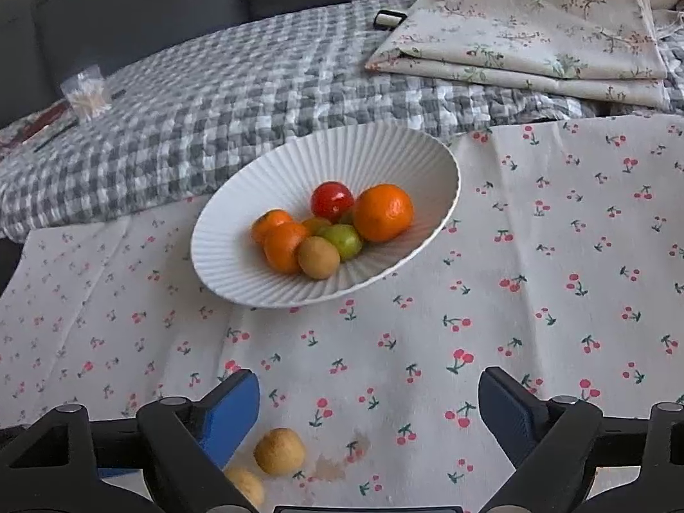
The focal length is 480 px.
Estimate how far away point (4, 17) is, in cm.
89.0
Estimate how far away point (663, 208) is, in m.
0.300
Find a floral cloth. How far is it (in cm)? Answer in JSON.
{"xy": [570, 33], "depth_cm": 45.3}
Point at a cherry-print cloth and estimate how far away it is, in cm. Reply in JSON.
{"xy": [617, 262], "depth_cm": 28.9}
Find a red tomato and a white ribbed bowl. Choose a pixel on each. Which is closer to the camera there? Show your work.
Red tomato: pixel (331, 198), depth ≈ 36.7 cm
White ribbed bowl: pixel (356, 155), depth ≈ 41.9 cm
Comparison: 36.7 < 41.9
Closer to the camera: red tomato
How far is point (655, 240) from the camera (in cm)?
28.6
